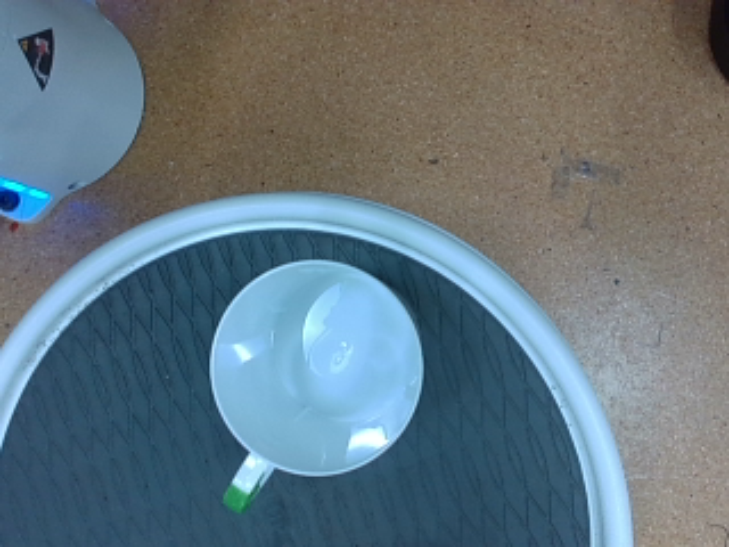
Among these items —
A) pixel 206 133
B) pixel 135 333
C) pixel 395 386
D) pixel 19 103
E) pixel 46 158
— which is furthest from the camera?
pixel 206 133

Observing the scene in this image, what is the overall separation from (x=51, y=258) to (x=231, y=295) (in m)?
0.26

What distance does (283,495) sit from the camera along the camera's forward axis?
315 millimetres

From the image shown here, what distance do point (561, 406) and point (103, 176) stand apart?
370mm

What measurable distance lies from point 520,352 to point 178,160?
311mm

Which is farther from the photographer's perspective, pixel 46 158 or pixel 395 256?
pixel 46 158

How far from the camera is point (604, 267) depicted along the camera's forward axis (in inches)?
18.79

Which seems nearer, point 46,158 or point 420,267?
point 420,267

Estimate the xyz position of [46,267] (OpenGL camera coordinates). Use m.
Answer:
(-0.239, 0.004, -0.510)

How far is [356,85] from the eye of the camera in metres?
0.50

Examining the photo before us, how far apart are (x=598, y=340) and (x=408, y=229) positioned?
228mm

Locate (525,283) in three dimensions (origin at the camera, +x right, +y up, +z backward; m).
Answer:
(0.103, -0.007, -0.481)

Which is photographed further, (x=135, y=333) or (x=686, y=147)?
(x=686, y=147)

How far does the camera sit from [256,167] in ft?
1.65

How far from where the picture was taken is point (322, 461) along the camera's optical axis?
0.24 meters

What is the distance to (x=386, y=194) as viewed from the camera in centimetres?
49.3

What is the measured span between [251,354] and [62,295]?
106 mm

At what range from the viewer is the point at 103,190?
51.0 centimetres

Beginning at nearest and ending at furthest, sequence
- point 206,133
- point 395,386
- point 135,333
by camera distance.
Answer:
point 395,386
point 135,333
point 206,133

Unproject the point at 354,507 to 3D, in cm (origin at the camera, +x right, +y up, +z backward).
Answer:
(-1.0, -10.4, -31.2)

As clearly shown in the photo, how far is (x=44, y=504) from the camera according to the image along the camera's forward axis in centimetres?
32.4

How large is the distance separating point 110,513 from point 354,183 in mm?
267

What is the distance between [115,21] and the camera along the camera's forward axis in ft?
1.70
